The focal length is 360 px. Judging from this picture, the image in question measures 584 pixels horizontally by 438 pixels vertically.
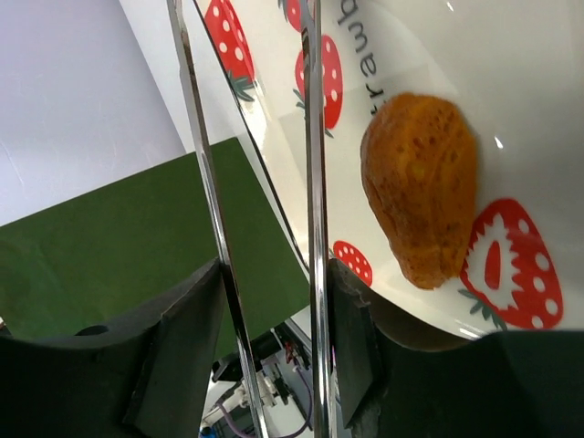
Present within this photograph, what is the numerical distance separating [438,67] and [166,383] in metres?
0.130

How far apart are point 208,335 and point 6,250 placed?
0.992 ft

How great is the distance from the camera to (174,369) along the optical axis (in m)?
0.082

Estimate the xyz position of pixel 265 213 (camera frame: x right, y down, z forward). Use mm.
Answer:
(-30, -13, 404)

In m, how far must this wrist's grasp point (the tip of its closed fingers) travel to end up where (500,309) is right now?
0.099

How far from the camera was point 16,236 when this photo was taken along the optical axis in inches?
12.48

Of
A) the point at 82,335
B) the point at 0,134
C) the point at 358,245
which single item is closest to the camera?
the point at 82,335

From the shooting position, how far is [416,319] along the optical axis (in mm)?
86

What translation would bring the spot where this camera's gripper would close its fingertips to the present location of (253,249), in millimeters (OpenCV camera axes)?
(-36, 11, 242)

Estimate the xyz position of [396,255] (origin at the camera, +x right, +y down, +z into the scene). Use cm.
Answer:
(5.1, 1.5, 17.5)

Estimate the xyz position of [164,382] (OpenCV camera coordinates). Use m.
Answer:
(-0.027, 0.034, 0.076)

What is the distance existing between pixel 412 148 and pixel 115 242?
0.309 metres

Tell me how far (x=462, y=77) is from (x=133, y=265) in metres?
0.326

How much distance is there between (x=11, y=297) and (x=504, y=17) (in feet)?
1.294

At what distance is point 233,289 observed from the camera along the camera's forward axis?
13.6 centimetres

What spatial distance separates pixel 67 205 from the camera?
0.331m

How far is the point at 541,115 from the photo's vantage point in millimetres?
103

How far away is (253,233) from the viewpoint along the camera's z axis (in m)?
0.395

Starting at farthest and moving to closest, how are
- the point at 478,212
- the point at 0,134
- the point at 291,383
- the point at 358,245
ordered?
the point at 291,383
the point at 0,134
the point at 358,245
the point at 478,212

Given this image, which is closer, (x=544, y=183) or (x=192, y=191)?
(x=544, y=183)

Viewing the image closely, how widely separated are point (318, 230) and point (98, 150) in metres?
0.789

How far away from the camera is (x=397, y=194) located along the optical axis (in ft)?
0.458

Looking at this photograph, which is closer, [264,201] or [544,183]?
[544,183]

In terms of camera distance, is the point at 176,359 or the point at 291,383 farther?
the point at 291,383

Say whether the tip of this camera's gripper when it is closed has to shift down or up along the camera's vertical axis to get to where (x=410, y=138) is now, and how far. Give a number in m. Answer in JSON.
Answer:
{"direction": "up", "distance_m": 0.048}

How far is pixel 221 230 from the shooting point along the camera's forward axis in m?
0.142

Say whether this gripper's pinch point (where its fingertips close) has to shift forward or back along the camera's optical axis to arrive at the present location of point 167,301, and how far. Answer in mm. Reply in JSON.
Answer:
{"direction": "back", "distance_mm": 54}
